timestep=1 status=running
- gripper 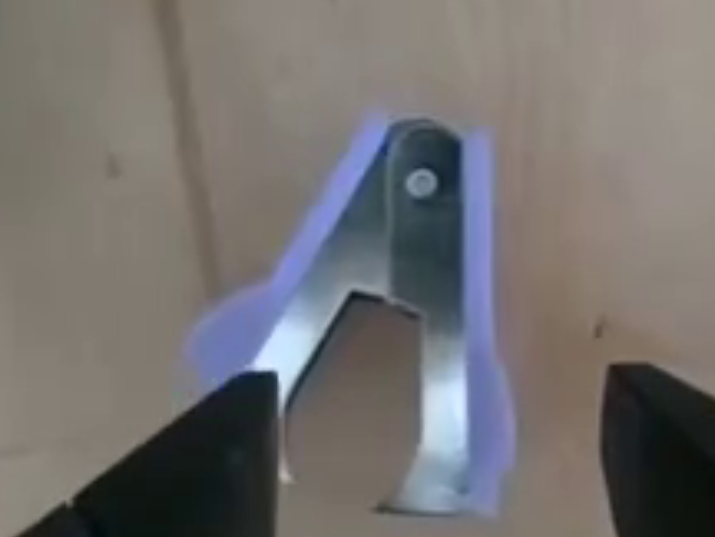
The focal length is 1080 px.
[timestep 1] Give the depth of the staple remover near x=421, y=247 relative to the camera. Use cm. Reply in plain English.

The distance between the lens and the staple remover near x=421, y=247 is 15.0 cm.

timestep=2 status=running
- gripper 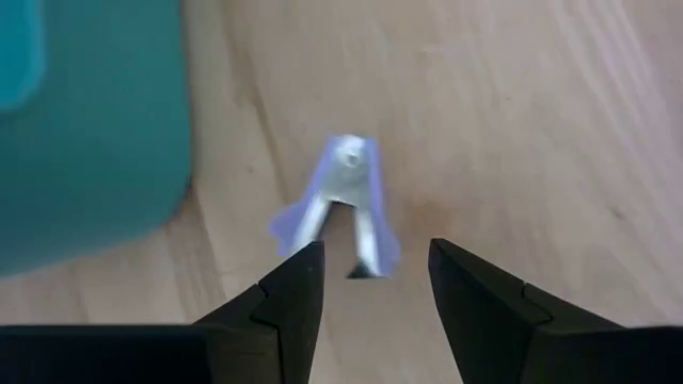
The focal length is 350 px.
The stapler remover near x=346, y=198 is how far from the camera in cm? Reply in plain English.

The range from the camera to the stapler remover near x=346, y=198 is 13.3 cm.

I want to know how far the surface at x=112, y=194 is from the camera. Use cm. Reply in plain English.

The surface at x=112, y=194 lies at roughly 12.2 cm from the camera.

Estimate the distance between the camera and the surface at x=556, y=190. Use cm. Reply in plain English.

The distance between the lens and the surface at x=556, y=190 is 12.4 cm.

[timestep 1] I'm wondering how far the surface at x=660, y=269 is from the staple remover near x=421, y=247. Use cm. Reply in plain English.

Going straight from the staple remover near x=421, y=247 to the surface at x=660, y=269 covers 3.6 cm.

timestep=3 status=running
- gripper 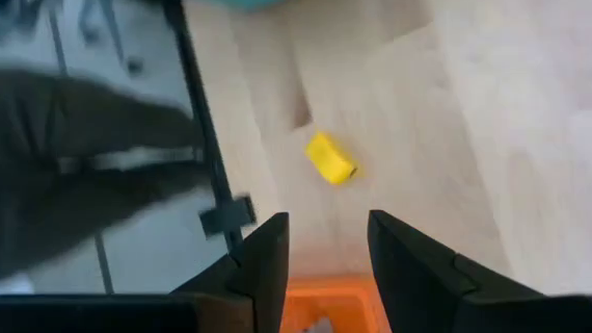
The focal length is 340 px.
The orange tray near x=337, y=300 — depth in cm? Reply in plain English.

The distance from the camera to the orange tray near x=337, y=300 is 24.7 cm.

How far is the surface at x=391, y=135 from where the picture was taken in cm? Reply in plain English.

The camera depth at the surface at x=391, y=135 is 22.0 cm.

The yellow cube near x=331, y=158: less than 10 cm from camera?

no

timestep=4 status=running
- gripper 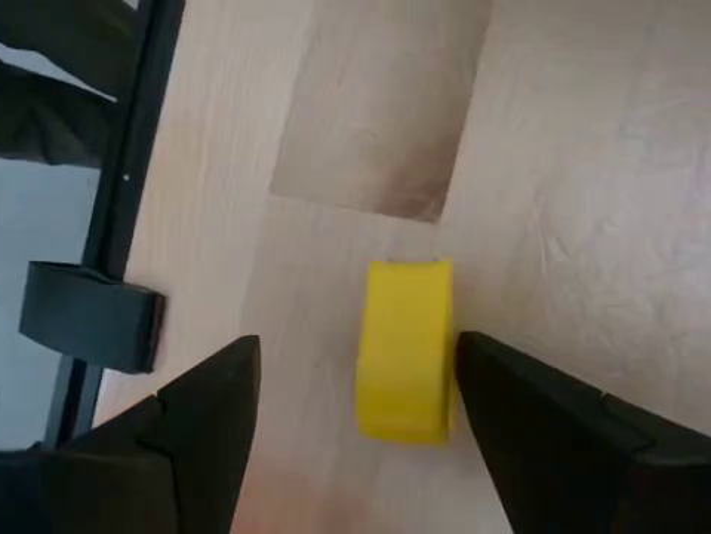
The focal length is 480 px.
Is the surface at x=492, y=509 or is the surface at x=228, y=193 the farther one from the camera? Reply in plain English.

Between the surface at x=492, y=509 and the surface at x=228, y=193, the object deeper in the scene is the surface at x=228, y=193.

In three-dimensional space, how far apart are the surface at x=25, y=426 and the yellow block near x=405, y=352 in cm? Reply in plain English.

The surface at x=25, y=426 and the yellow block near x=405, y=352 sit about 150.6 cm from each other.

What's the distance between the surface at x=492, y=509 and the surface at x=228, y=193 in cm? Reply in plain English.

The surface at x=228, y=193 lies at a distance from the surface at x=492, y=509 of about 9.9 cm.

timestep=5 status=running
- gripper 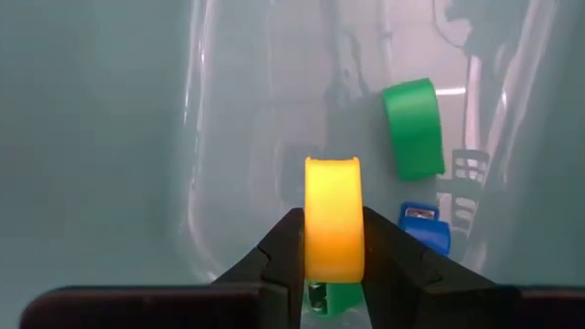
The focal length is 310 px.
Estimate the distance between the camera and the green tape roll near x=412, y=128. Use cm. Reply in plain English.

In this image, the depth of the green tape roll near x=412, y=128 is roughly 11.5 cm.

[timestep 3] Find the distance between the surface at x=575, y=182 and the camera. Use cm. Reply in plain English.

The camera depth at the surface at x=575, y=182 is 17.5 cm.

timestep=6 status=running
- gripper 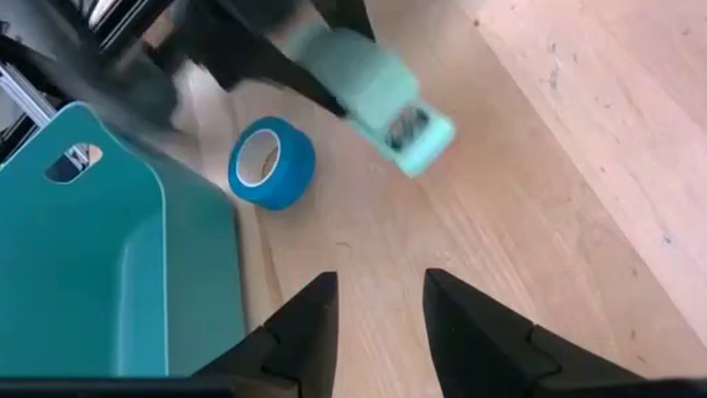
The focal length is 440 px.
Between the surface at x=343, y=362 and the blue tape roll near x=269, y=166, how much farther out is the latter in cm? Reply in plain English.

Along the optical axis, the blue tape roll near x=269, y=166 lies beyond the surface at x=343, y=362 by 5.9 cm.

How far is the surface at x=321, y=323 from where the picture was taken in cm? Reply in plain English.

Measured from the camera, the surface at x=321, y=323 is 7.5 cm away.

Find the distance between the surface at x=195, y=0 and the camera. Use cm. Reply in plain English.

The range from the camera to the surface at x=195, y=0 is 18.9 cm.

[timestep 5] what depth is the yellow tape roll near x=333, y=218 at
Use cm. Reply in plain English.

The estimated depth of the yellow tape roll near x=333, y=218 from the camera is 9.4 cm.

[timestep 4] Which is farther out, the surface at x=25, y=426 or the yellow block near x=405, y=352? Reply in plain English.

Comparing the surface at x=25, y=426 with the yellow block near x=405, y=352, the object at greater depth is the surface at x=25, y=426.

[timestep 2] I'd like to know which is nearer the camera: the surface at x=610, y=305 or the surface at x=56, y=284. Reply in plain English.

Depth-wise, of the surface at x=610, y=305 and the surface at x=56, y=284, the nearer is the surface at x=610, y=305.

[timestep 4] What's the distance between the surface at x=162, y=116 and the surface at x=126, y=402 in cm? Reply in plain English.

The Euclidean distance from the surface at x=162, y=116 to the surface at x=126, y=402 measures 8.6 cm.

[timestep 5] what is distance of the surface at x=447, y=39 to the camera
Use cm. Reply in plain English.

In camera coordinates, the surface at x=447, y=39 has a depth of 12.7 cm.

